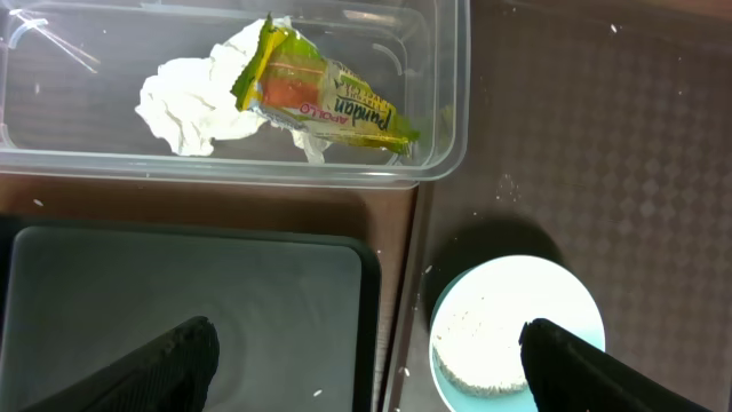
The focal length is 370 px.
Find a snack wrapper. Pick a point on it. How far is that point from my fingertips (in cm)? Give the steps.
Where the fingertips would meet: at (365, 338), depth ≈ 9.5 cm
Snack wrapper: at (295, 86), depth ≈ 22.4 cm
Ahead = object depth − fingertip depth = 22.4 − 9.5 = 12.9 cm
Right of the fingertips ≈ -4.3 cm
Down from the fingertips ≈ -10.6 cm
Straight-line distance = √(ahead² + right² + down²) = √(12.9² + (-4.3)² + (-10.6)²) = 17.2 cm
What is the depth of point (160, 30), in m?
0.28
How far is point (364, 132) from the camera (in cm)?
24.6
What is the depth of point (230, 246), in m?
0.28
